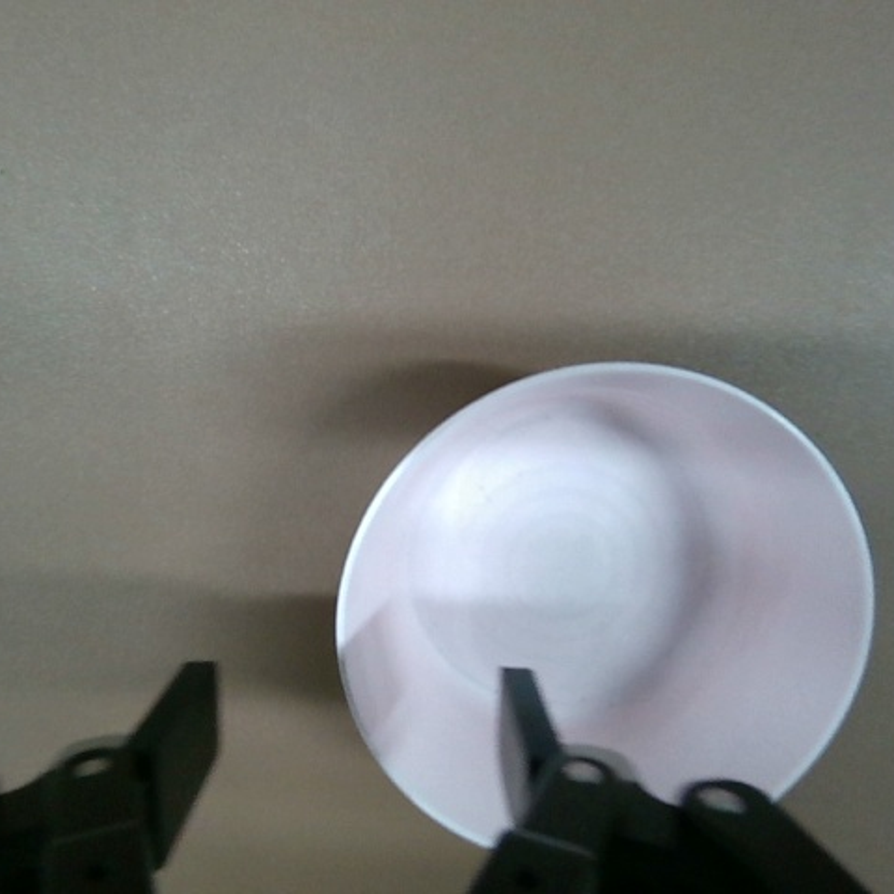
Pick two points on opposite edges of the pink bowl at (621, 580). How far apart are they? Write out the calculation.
Real size ≈ 11.8 cm
Edge pixels: (336, 638), (868, 550)
Size in pixels = √((868 − 336)² + (638 − 550)²) = 539 px
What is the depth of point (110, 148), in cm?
18.5
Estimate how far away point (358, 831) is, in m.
0.216
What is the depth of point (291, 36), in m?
0.181
